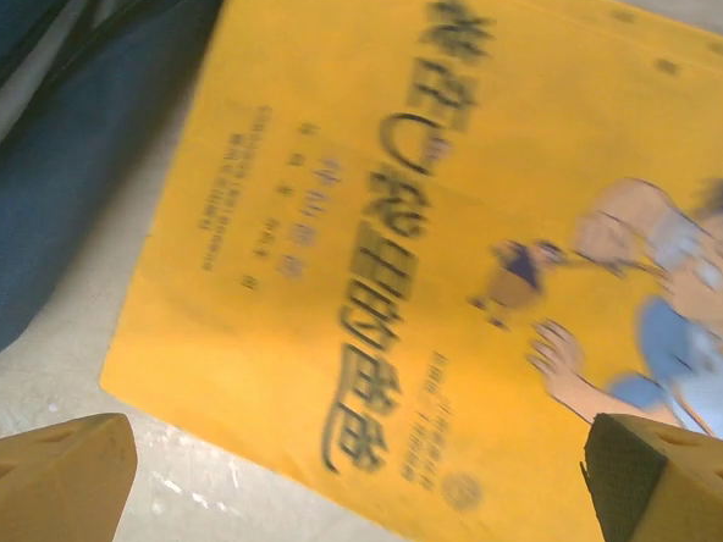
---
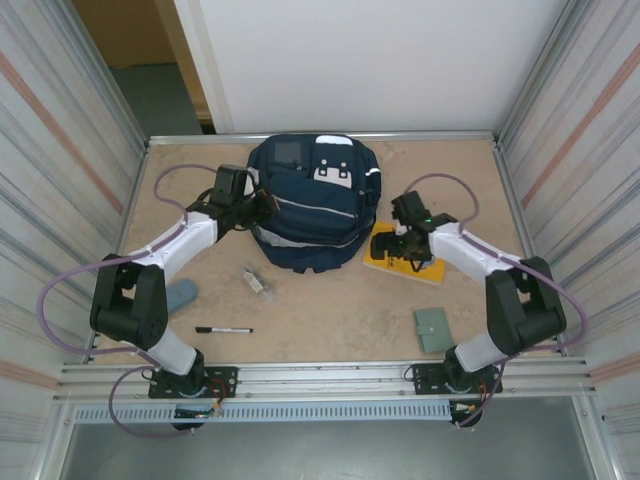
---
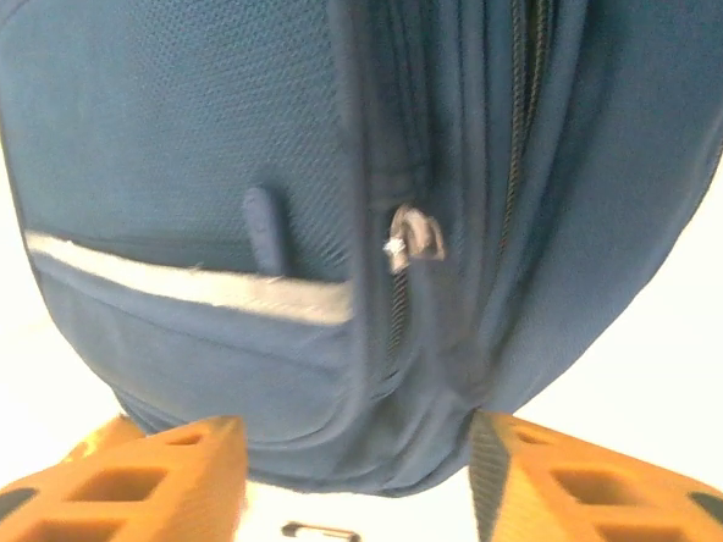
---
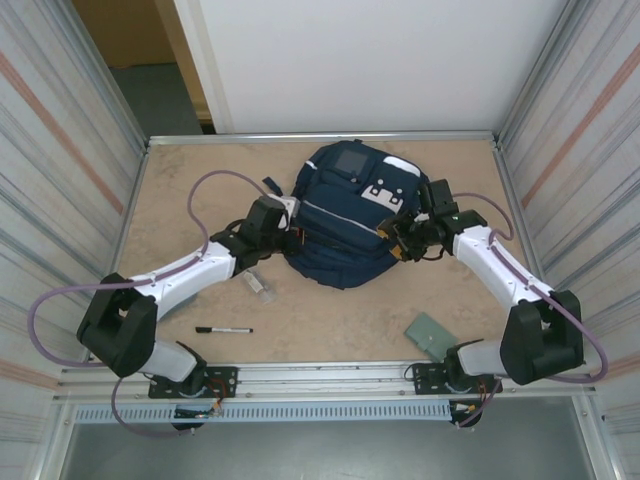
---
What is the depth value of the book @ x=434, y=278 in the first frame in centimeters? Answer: 12.3
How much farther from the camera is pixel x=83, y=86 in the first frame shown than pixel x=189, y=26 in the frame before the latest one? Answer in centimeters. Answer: 2.9
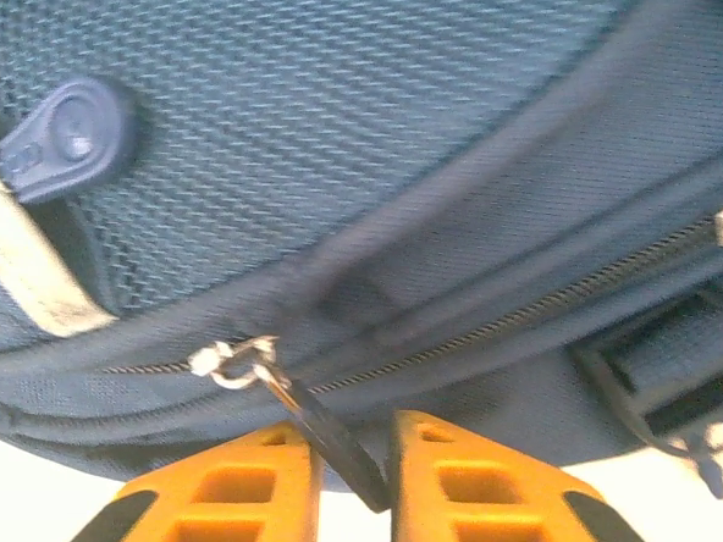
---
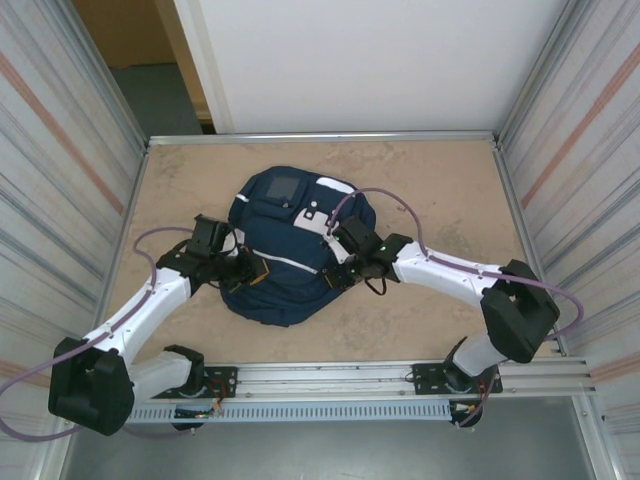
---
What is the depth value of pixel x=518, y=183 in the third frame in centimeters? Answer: 10.6
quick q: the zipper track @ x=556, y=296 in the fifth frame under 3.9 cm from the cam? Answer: no
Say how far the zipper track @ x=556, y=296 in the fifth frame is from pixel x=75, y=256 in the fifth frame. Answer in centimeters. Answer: 8.2
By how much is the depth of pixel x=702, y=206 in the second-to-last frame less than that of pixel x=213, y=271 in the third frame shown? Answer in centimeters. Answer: 4.1
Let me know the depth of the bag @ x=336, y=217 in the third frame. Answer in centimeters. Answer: 9.3
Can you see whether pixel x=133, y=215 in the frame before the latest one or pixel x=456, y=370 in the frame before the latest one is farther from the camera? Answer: pixel x=456, y=370 in the frame before the latest one
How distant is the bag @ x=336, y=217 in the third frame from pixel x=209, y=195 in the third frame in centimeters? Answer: 4.0
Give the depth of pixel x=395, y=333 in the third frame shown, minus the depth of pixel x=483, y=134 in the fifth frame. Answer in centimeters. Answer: 3.8
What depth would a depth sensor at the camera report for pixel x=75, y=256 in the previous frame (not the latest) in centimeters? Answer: 7.2
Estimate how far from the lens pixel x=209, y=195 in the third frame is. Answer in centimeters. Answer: 11.6
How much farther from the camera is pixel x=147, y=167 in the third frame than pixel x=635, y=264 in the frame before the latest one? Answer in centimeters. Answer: 4.3
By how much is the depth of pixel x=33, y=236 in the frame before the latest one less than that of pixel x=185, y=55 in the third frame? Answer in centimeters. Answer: 3.5
